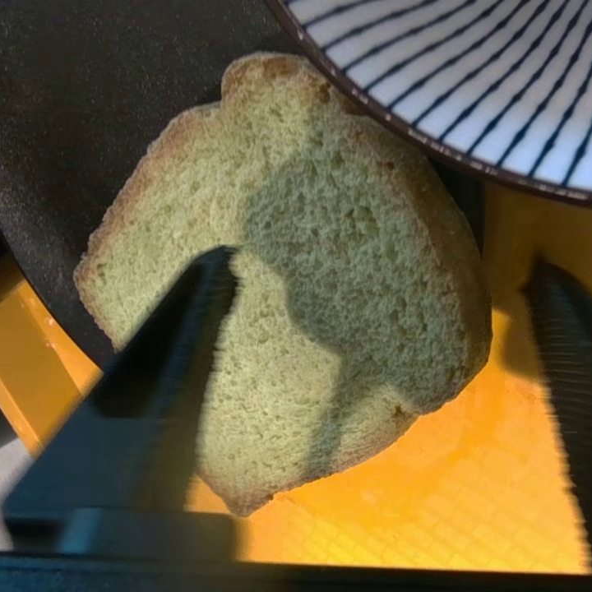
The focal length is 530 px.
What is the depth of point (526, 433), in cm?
15.1
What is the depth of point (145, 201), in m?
0.157
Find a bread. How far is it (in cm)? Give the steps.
Position in the image: (274, 175)
Edges: (177, 117), (395, 439)
Apparent size = sqrt((395 - 177)^2 + (439 - 117)^2) = 389 px
Physical size ≈ 10.1 cm
Depth = focal length * physical size / apparent size = 530 * 10.1 / 389 = 13.8 cm
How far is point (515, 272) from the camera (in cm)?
13.2
